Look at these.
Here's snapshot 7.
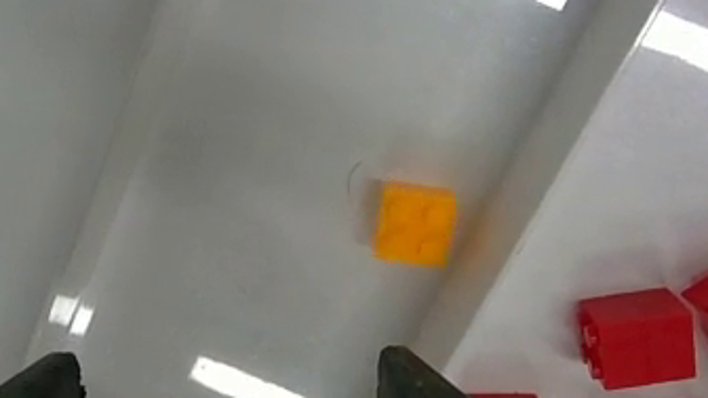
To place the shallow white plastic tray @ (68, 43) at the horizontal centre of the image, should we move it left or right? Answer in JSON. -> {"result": "right"}
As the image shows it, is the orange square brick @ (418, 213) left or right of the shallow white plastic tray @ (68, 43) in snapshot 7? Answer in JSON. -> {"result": "right"}
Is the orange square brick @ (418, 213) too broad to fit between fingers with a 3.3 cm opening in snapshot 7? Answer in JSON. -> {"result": false}
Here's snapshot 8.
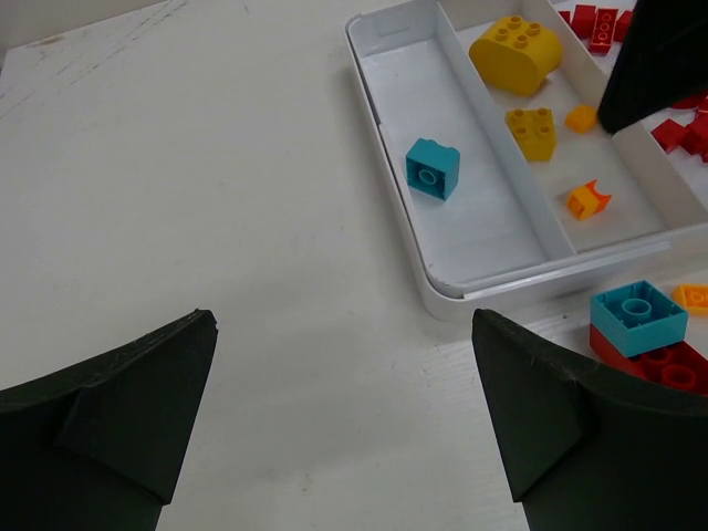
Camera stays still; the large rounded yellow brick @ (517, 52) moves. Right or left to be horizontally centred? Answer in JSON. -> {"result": "left"}
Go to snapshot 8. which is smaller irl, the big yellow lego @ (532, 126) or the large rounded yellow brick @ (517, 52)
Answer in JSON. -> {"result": "big yellow lego"}
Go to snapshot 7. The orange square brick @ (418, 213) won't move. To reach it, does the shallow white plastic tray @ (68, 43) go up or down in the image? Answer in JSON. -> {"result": "down"}
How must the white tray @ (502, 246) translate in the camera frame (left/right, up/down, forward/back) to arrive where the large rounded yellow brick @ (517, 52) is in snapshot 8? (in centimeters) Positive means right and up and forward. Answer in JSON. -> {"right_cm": 2.1, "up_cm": 14.3, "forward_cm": 3.0}
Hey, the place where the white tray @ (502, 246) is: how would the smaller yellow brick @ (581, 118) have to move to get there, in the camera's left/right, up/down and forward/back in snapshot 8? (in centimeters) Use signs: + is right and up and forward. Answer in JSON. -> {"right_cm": -6.7, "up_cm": -9.4, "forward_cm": -2.7}
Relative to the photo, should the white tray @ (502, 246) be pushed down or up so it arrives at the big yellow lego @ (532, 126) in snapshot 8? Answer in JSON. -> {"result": "up"}
